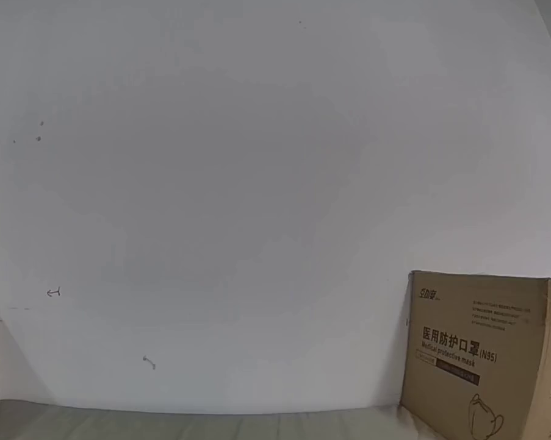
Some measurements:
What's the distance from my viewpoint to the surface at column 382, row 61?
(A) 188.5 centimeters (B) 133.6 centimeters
(B) 133.6 centimeters
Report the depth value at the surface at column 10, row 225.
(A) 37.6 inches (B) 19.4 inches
(A) 37.6 inches
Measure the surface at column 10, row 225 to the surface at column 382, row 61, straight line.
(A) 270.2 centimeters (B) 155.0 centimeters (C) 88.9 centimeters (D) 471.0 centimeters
(B) 155.0 centimeters
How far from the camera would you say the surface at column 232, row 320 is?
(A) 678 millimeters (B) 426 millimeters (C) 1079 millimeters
(C) 1079 millimeters
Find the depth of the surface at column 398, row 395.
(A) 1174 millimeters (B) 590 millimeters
(A) 1174 millimeters
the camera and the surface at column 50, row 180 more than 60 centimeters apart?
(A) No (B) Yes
(B) Yes
